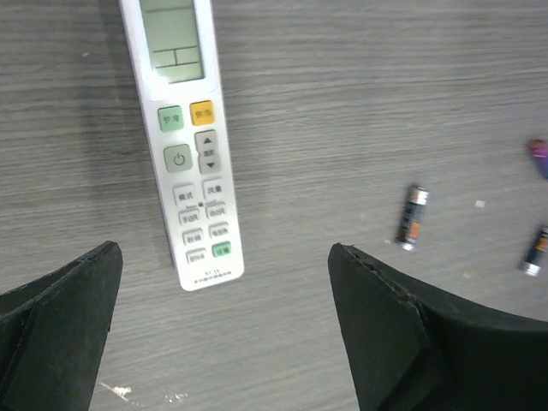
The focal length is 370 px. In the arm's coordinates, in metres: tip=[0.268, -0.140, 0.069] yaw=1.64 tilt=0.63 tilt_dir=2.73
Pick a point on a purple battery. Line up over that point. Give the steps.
Purple battery: at (539, 147)
Spot straight below the gripper: (207, 221)
Gap right in the image ≈ 0.245 m
Gap up in the image ≈ 0.022 m
Image right, in the arm's axes = (cos(yaw), sin(yaw)) = (cos(1.64), sin(1.64)) = (-0.069, 0.998)
Image up, in the arm's axes = (-sin(yaw), cos(yaw)) = (-0.998, -0.069)
Move = gap right × image right + gap up × image up = 0.245 × (-0.069, 0.998) + 0.022 × (-0.998, -0.069) = (-0.039, 0.243) m
New position = tip + move = (0.268, -0.140) + (-0.039, 0.243) = (0.229, 0.103) m
Length of the move = √((-0.039)² + 0.243²) = 0.246 m
Lined up before the move (within 0.02 m)? 0.246 ≥ 0.02, so no
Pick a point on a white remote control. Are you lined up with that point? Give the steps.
White remote control: at (169, 25)
Spot straight below the gripper: (207, 221)
Gap right in the image ≈ -0.014 m
Gap up in the image ≈ 0.086 m
Image right, in the arm's axes = (cos(yaw), sin(yaw)) = (cos(1.64), sin(1.64)) = (-0.069, 0.998)
Image up, in the arm's axes = (-sin(yaw), cos(yaw)) = (-0.998, -0.069)
Move = gap right × image right + gap up × image up = -0.014 × (-0.069, 0.998) + 0.086 × (-0.998, -0.069) = (-0.085, -0.020) m
New position = tip + move = (0.268, -0.140) + (-0.085, -0.020) = (0.183, -0.160) m
Length of the move = √((-0.085)² + (-0.020)²) = 0.087 m
Lined up (within 0.02 m)? 0.087 ≥ 0.02, so no
